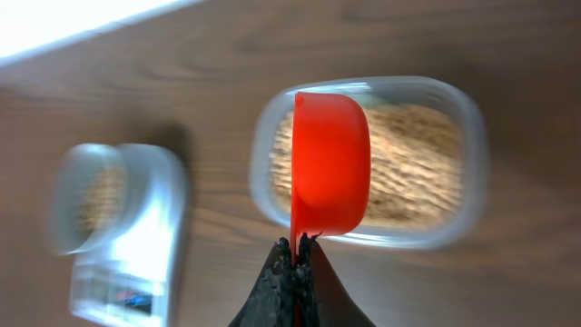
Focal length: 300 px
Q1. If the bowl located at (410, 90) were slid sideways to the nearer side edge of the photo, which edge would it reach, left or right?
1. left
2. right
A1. 2

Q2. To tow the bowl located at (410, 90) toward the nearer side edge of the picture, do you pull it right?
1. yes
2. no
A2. 1

